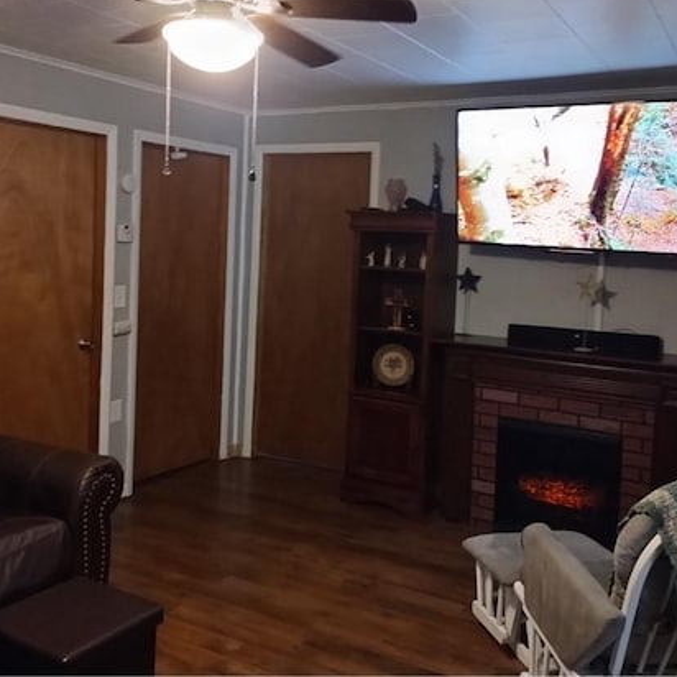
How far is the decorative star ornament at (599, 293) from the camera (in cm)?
433.4
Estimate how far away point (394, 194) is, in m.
4.621
